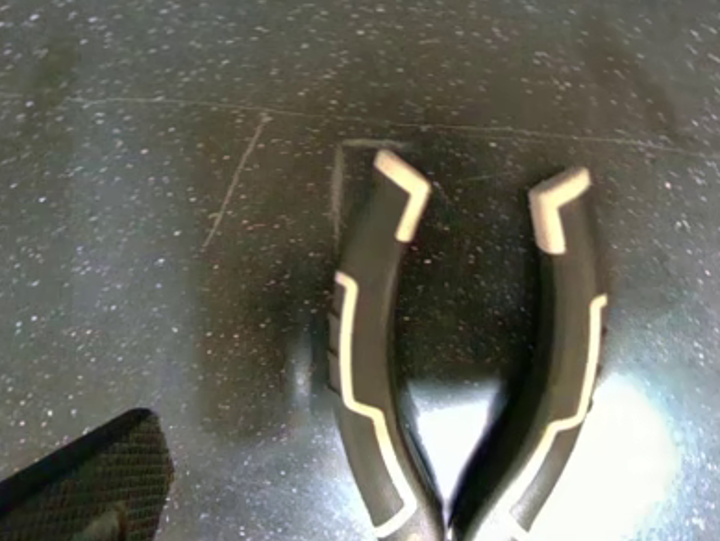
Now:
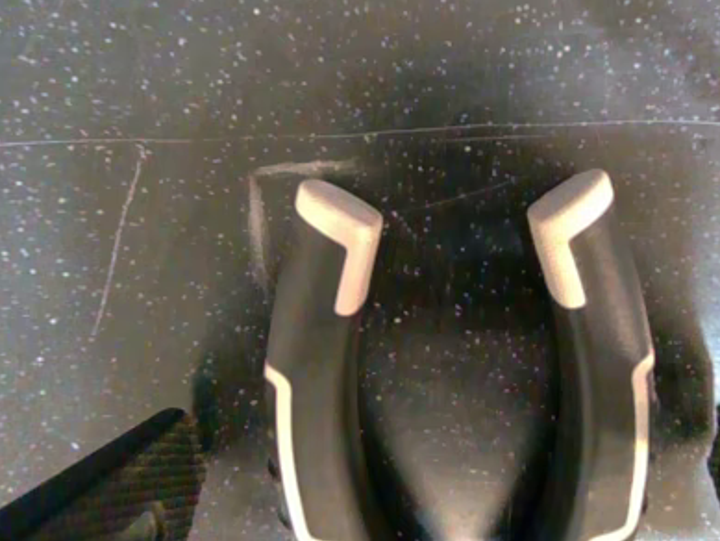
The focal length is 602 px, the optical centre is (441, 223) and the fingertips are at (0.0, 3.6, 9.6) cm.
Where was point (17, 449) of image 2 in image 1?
[131, 327]
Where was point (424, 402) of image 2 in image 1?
[439, 325]
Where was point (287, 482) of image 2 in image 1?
[343, 359]
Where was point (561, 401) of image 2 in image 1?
[538, 332]
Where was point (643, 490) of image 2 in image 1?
[590, 391]
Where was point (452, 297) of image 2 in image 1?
[468, 248]
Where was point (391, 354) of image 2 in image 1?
[419, 286]
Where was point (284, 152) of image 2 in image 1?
[364, 131]
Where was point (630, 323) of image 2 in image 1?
[593, 271]
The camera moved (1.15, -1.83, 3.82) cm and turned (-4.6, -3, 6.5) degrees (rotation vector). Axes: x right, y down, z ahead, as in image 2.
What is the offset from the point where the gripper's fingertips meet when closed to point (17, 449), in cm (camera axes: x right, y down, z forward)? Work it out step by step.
In image 1: (131, 327)
Lens distortion: small
Corrected for the turn = (131, 327) rotated by (4.6, 3, -6.5) degrees = (184, 307)
Parallax in x = 184 - 17 = 167 px
Pixels from centre = 184 - 441 = -257 px
Depth = (focal length * move right - pixels from centre * move ahead) / parallax = (602 * 1.15 - (-257) * 3.82) / 167 = (692.3 - (-981.74)) / 167 = 1674.04 / 167 = 10.0 cm
Right of the camera = (x - centre x) * depth / focal length = (17 - 441) * 10.0 / 602 = -7.0 cm
Down from the camera = (y - centre y) * depth / focal length = (449 - 223) * 10.0 / 602 = 3.8 cm
From the fingertips = (right, down, depth) - fingertips = (-7.0, 3.8, 10.0) - (0.0, 3.6, 9.6) = (-7.0, 0.2, 0.4) cm
Between the fingers? no
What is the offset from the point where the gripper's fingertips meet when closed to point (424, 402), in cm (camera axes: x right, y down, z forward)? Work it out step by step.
In image 1: (439, 325)
Lens distortion: small
Corrected for the turn = (439, 325) rotated by (4.6, 3, -6.5) degrees = (479, 274)
Parallax in y = 274 - 402 = -128 px
Pixels from centre = 274 - 223 = 51 px
Depth = (focal length * move down - pixels from centre * move ahead) / parallax = (602 * (-1.83) - 51 * 3.82) / (-128) = (-1101.66 - 194.82) / (-128) = -1296.48 / (-128) = 10.1 cm
Right of the camera = (x - centre x) * depth / focal length = (424 - 441) * 10.1 / 602 = -0.3 cm
Down from the camera = (y - centre y) * depth / focal length = (402 - 223) * 10.1 / 602 = 3.0 cm
From the fingertips = (right, down, depth) - fingertips = (-0.3, 3.0, 10.1) - (0.0, 3.6, 9.6) = (-0.3, -0.6, 0.5) cm
Between the fingers? maybe
